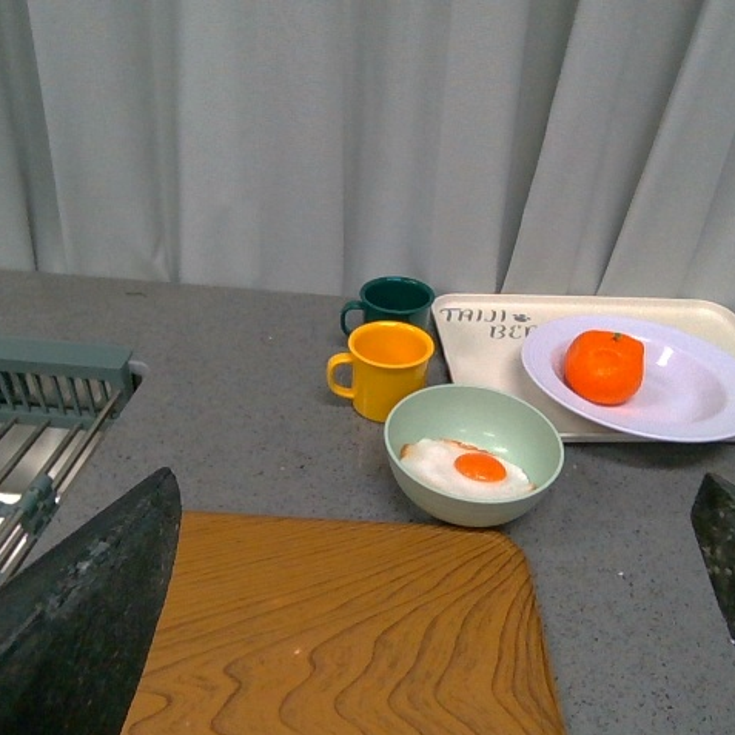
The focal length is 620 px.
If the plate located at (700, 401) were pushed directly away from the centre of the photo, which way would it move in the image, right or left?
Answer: right
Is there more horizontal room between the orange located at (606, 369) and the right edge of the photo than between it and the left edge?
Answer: no
